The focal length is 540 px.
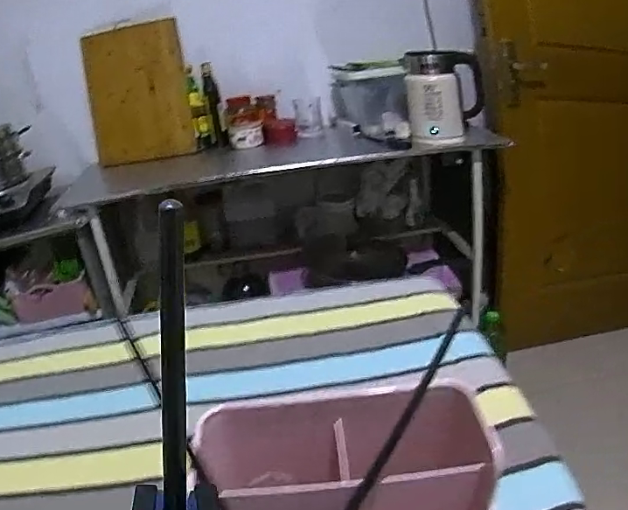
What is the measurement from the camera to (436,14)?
1678 mm

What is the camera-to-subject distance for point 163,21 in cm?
150.1

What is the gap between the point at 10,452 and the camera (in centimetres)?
44.3

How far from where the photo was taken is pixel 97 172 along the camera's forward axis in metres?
1.56

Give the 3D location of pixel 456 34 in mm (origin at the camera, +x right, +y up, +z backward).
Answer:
(523, 764, -1713)

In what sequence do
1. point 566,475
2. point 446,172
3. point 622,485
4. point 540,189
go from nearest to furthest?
point 566,475 → point 622,485 → point 540,189 → point 446,172

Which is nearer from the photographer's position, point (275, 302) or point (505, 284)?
point (275, 302)

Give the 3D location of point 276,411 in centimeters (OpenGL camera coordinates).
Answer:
(-1.9, -8.3, -27.9)

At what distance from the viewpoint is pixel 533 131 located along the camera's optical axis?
58.25 inches

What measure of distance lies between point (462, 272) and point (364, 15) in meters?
0.86

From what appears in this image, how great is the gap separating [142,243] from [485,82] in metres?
1.13

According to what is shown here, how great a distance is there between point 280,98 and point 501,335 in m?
0.99

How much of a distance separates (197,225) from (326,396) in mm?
1431

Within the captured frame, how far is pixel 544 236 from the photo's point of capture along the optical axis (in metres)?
1.61

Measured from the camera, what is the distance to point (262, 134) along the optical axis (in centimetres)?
159.8

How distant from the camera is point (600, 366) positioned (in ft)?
5.38

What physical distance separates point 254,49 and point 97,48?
48.6cm

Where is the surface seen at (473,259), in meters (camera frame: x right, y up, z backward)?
(0.467, 0.004, -1.525)

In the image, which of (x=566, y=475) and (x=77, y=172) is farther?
(x=77, y=172)

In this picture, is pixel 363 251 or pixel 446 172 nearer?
pixel 363 251

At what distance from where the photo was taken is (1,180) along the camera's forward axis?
1316 mm

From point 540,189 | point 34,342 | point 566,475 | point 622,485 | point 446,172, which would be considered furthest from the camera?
point 446,172

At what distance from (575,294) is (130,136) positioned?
1.55 metres
